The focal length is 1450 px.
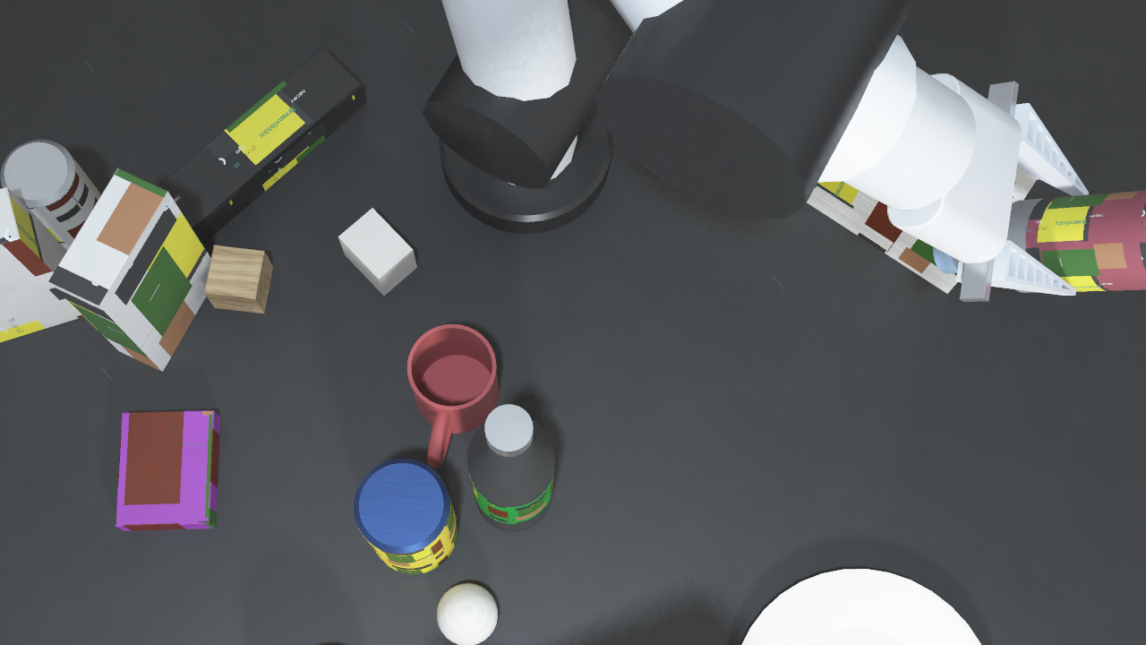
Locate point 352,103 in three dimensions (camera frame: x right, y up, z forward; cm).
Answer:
(-18.1, 18.0, 118.9)

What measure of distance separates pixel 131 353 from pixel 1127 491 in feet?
2.570

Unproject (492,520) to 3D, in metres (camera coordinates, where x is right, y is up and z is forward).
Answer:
(-0.060, -0.149, 1.086)

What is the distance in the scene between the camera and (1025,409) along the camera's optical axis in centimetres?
115.0

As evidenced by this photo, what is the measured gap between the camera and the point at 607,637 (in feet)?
3.577

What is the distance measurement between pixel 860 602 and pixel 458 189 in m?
0.447

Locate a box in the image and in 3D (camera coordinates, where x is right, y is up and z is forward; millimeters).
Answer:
(264,143), at (-246, 142, 1155)

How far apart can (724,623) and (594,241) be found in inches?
12.64

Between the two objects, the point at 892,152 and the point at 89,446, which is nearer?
the point at 892,152

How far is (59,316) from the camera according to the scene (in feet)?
3.722

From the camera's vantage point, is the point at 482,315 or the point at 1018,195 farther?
the point at 482,315

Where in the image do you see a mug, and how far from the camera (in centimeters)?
(452,380), 114.0 centimeters

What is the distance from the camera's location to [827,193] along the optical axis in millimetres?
1156

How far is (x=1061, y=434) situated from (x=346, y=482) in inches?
22.16

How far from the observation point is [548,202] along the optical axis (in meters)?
1.153

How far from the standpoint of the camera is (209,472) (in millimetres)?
1093

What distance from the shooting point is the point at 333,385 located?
1141 millimetres

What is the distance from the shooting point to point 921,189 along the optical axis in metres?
0.729

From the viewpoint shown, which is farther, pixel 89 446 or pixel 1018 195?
pixel 89 446
